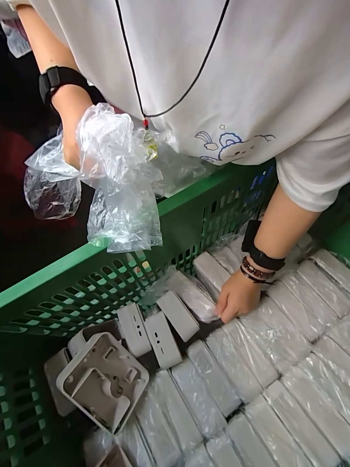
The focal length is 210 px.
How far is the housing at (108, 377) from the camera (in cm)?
35.5
